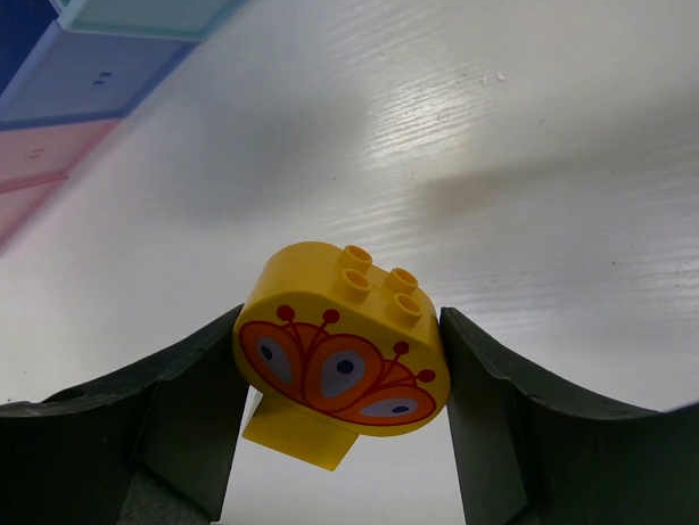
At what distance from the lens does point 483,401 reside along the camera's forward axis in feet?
0.301

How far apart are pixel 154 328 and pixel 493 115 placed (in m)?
0.265

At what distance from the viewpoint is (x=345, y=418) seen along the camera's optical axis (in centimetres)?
12.6

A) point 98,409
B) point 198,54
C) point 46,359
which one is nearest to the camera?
point 98,409

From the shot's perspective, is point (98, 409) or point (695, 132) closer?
point (98, 409)

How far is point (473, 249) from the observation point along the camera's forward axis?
0.207 meters

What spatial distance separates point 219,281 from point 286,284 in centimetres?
17.8

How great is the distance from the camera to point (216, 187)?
0.833 ft

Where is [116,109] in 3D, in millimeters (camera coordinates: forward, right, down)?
(252, -131, -86)

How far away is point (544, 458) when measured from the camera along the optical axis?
0.061 m

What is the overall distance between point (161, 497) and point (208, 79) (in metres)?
0.206

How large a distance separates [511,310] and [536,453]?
6.07 inches

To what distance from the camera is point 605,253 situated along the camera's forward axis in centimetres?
18.4

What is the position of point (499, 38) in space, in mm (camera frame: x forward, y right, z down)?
(172, 59, -88)

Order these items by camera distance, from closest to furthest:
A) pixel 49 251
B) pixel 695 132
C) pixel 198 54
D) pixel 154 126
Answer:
pixel 695 132
pixel 198 54
pixel 154 126
pixel 49 251

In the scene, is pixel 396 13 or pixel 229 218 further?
pixel 229 218

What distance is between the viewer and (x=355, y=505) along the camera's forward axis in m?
0.304

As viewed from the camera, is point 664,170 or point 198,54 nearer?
point 664,170

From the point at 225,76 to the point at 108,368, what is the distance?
0.259 m

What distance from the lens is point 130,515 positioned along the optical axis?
7.6 centimetres

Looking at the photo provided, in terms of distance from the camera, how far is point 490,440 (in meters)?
0.087

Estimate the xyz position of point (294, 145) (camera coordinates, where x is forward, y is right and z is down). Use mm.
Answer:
(224, -28, -59)

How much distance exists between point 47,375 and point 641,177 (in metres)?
0.471
